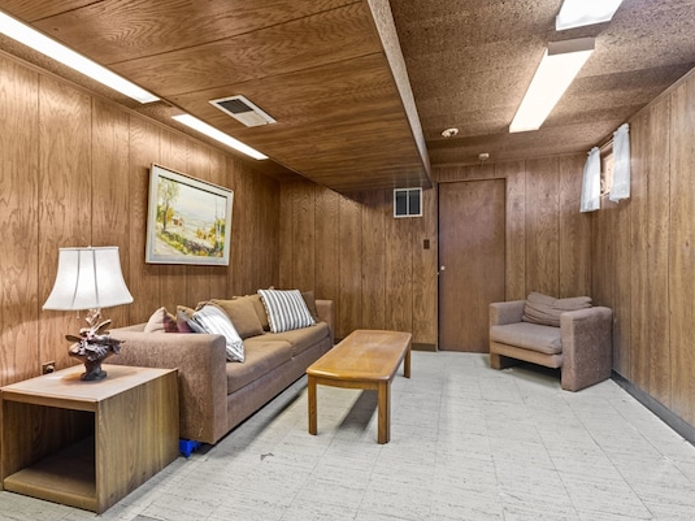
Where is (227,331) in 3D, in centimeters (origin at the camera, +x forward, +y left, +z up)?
(262, 87, -52)

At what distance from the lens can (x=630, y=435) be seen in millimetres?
2437

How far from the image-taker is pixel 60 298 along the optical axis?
72.2 inches

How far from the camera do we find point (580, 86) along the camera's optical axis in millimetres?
2598

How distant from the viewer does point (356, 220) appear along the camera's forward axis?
495 cm

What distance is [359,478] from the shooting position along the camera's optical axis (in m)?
1.92

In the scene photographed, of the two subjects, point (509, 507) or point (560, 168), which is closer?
point (509, 507)

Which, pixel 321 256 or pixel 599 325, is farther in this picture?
pixel 321 256

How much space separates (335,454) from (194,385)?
3.07ft

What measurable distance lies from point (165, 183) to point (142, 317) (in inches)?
43.7

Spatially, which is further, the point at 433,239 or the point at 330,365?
the point at 433,239

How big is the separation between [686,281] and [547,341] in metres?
1.17

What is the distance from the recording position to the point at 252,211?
452 centimetres

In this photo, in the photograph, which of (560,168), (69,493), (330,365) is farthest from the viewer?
(560,168)

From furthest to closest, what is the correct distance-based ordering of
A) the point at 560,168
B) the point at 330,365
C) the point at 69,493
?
the point at 560,168 > the point at 330,365 > the point at 69,493

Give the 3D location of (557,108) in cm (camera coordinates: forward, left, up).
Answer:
(300, -170, 123)

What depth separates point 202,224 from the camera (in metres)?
3.47

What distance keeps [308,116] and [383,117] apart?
48cm

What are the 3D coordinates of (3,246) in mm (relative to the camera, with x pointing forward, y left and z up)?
(1894, 1844, 77)

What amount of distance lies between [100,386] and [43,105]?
169 centimetres

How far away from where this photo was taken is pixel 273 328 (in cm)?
355

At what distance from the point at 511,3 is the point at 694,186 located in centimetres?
171

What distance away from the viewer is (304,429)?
8.18 ft
